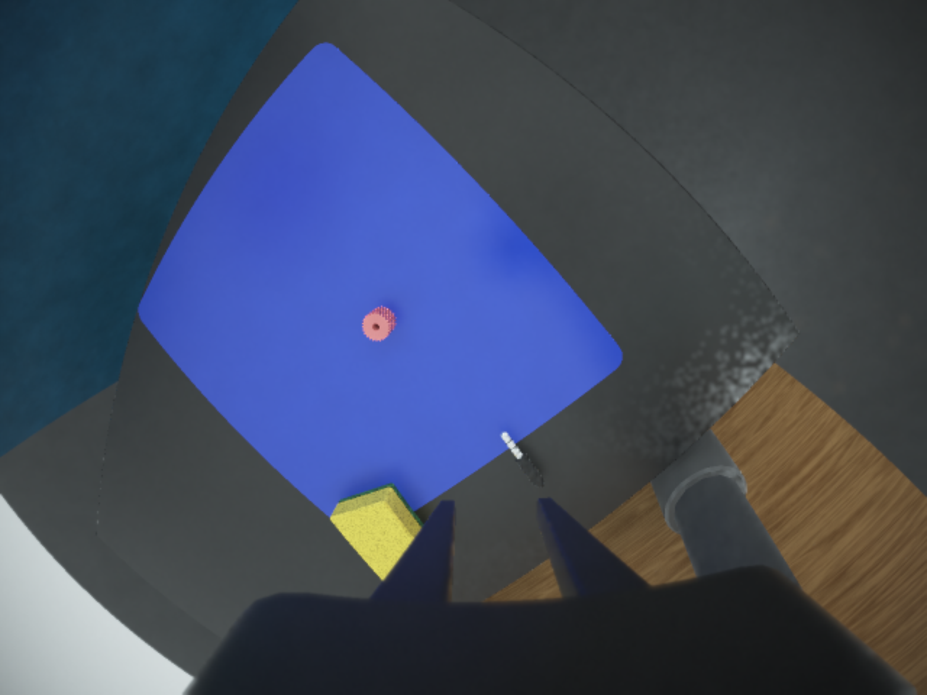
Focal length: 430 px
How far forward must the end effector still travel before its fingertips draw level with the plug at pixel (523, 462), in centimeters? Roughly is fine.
22 centimeters

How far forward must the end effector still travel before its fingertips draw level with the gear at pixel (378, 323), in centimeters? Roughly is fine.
19 centimeters

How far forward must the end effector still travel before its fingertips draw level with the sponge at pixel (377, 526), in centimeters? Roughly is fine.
24 centimeters

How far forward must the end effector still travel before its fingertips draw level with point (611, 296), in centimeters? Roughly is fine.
18 centimeters

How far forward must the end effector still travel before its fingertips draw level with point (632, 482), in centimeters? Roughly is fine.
23 centimeters

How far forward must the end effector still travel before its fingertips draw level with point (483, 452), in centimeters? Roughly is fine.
23 centimeters

